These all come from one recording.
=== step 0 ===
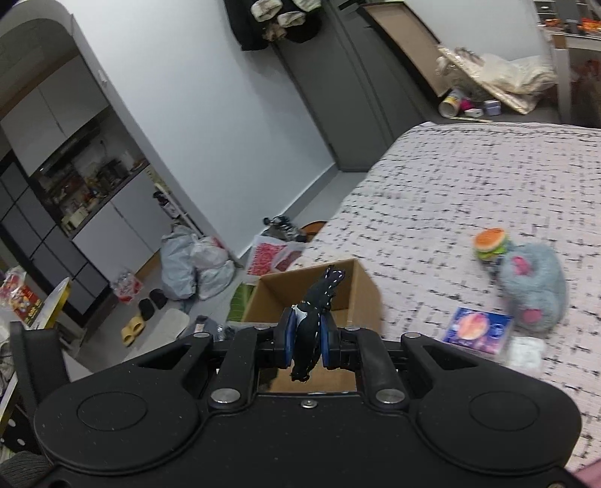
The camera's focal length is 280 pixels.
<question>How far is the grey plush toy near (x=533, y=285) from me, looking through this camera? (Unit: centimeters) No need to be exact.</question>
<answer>20cm</answer>
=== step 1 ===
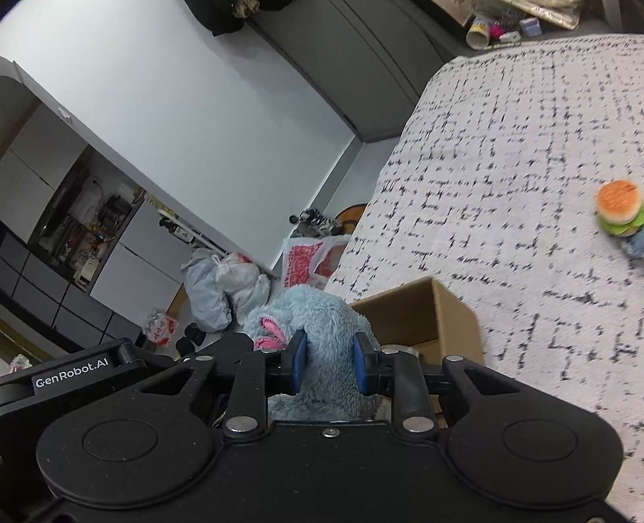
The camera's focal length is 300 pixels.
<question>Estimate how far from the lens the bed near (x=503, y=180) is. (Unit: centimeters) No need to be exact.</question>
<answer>28cm</answer>
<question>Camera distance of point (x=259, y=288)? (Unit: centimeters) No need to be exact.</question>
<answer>130cm</answer>
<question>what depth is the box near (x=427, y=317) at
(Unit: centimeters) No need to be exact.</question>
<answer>22cm</answer>
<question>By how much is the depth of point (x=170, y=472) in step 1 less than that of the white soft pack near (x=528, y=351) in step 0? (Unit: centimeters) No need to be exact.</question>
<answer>14cm</answer>
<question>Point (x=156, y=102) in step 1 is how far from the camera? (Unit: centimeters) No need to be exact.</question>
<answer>92cm</answer>
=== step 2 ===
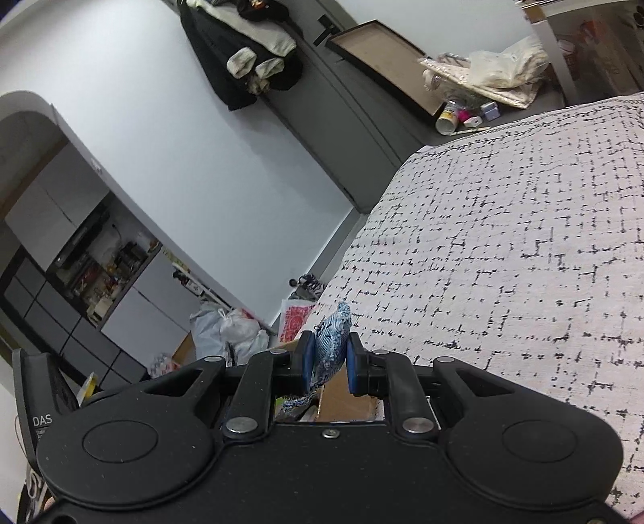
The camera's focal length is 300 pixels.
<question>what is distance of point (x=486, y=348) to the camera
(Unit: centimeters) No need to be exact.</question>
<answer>27cm</answer>
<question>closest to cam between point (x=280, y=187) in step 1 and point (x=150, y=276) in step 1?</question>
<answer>point (x=280, y=187) in step 1</answer>
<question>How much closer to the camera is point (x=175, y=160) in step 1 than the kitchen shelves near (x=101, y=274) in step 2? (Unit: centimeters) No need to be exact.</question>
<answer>113cm</answer>
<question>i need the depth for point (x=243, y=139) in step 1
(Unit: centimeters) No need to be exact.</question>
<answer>118cm</answer>
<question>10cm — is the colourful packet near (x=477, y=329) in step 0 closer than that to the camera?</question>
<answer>no</answer>
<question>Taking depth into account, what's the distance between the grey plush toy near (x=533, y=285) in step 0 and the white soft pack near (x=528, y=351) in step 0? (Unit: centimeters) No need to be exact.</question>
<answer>6cm</answer>
